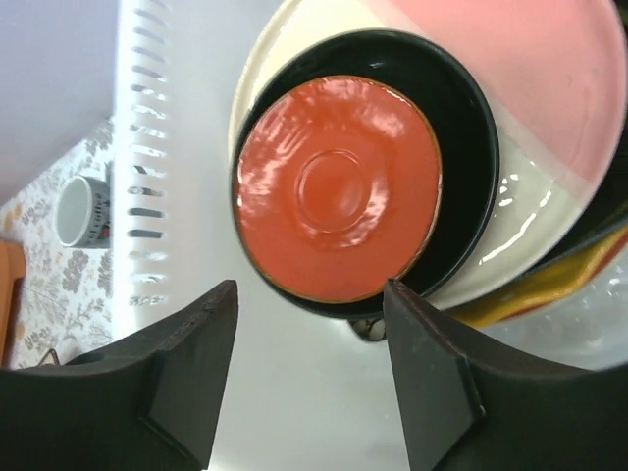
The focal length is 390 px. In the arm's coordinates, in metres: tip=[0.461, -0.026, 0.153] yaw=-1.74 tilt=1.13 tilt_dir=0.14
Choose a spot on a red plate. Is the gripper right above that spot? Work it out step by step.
Red plate: at (339, 188)
Spot straight below the gripper: (364, 292)
Offset right in the image: about -0.010 m
Offset up in the image: about 0.052 m
Image right, in the arm's axes = (cos(yaw), sin(yaw)) = (cos(-1.74), sin(-1.74)) = (-0.168, -0.986)
Image up, in the arm's axes = (-sin(yaw), cos(yaw)) = (0.986, -0.168)
Move = offset right * image right + offset up * image up = -0.010 * (-0.168, -0.986) + 0.052 * (0.986, -0.168) = (0.053, 0.001) m
New position = tip + move = (0.461, -0.026) + (0.053, 0.001) = (0.514, -0.025) m
Length of the move = sqrt(0.053^2 + 0.001^2) = 0.053 m
Lined up (within 0.02 m)? 0.053 >= 0.02, so no
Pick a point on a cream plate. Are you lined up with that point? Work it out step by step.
Cream plate: at (548, 69)
Spot straight below the gripper: (364, 292)
Offset right in the image: about 0.086 m
Offset up in the image: about 0.097 m
Image right, in the arm's axes = (cos(yaw), sin(yaw)) = (cos(-1.74), sin(-1.74)) = (-0.168, -0.986)
Image up, in the arm's axes = (-sin(yaw), cos(yaw)) = (0.986, -0.168)
Move = offset right * image right + offset up * image up = 0.086 * (-0.168, -0.986) + 0.097 * (0.986, -0.168) = (0.081, -0.101) m
New position = tip + move = (0.461, -0.026) + (0.081, -0.101) = (0.542, -0.127) m
Length of the move = sqrt(0.081^2 + (-0.101)^2) = 0.129 m
Lined up (within 0.02 m)? 0.129 >= 0.02, so no
